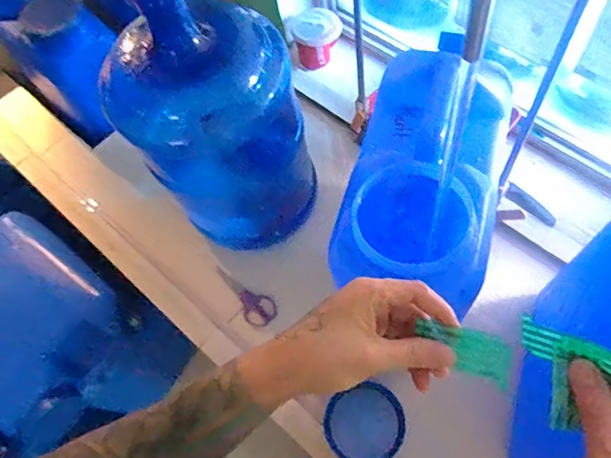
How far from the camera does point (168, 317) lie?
1.120 meters

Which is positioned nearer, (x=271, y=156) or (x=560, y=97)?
(x=271, y=156)

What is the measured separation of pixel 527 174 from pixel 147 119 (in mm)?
687

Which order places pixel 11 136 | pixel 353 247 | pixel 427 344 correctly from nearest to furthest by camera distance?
pixel 427 344, pixel 353 247, pixel 11 136

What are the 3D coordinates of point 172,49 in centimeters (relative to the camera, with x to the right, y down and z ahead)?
(-16.6, -22.7, 60.9)

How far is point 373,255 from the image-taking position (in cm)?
46.0

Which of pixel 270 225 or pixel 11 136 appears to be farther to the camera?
pixel 11 136

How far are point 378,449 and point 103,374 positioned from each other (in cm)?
68.7

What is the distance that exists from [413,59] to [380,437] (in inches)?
21.52

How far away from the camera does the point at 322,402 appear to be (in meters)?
0.720

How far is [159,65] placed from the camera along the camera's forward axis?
62.2cm

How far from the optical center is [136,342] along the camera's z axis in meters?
1.104

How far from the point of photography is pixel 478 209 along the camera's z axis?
0.454 meters

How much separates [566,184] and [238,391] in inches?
31.65

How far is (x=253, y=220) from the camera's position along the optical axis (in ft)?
2.826

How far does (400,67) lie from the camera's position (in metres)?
0.555

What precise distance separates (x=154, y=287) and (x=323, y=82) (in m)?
0.621

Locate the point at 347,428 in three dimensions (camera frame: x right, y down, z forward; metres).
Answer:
(0.067, 0.310, 0.715)

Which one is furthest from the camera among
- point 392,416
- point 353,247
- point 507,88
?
point 392,416

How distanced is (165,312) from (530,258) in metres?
0.807

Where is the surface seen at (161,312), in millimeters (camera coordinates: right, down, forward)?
(-330, 194, 1110)

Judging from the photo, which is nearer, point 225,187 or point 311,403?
point 311,403

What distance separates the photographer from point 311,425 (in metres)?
0.715
